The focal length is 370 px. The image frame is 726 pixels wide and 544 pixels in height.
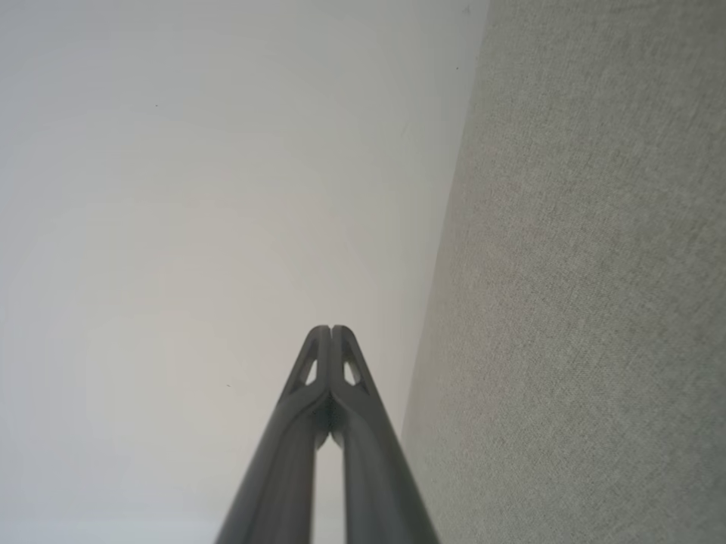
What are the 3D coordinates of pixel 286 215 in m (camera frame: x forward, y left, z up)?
(0.495, 0.104, 0.076)

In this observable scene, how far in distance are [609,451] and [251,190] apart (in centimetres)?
43.5

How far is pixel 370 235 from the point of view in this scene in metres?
0.53

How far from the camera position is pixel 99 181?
426mm

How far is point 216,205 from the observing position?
470 millimetres

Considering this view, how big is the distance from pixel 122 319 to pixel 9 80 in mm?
321

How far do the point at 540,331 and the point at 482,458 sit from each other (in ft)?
0.41

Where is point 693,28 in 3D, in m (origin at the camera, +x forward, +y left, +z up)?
(0.130, -0.112, 0.083)

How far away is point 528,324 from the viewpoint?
0.23 metres

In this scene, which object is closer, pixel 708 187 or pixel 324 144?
pixel 708 187

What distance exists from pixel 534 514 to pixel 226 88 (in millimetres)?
485

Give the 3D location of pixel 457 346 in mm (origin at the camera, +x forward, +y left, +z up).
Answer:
(337, -81, -66)

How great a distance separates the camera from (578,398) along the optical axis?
187 millimetres

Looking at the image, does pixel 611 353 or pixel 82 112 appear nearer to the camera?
pixel 611 353

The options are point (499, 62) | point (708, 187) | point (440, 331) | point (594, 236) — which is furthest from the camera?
point (440, 331)

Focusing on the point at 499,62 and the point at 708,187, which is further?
the point at 499,62

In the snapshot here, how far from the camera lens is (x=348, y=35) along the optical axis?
429mm

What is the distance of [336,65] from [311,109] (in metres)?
0.06

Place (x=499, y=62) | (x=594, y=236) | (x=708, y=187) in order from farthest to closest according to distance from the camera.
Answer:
(x=499, y=62) > (x=594, y=236) > (x=708, y=187)

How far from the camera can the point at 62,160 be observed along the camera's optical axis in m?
0.41

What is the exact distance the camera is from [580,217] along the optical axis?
0.19 metres

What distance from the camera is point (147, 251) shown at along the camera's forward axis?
471 millimetres

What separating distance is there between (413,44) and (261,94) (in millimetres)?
191
